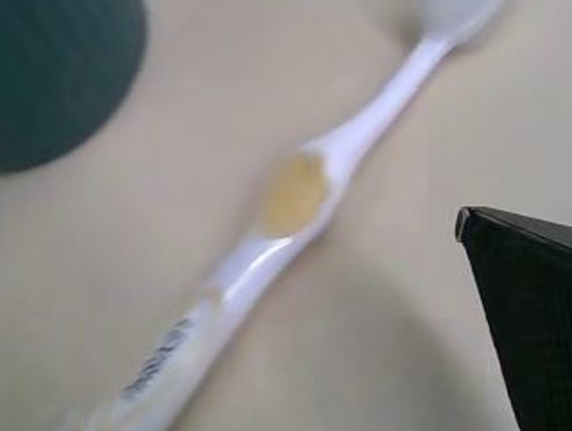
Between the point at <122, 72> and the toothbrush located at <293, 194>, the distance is five centimetres.
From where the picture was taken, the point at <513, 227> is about nine centimetres away.
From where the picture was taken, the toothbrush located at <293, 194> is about thirteen centimetres away.
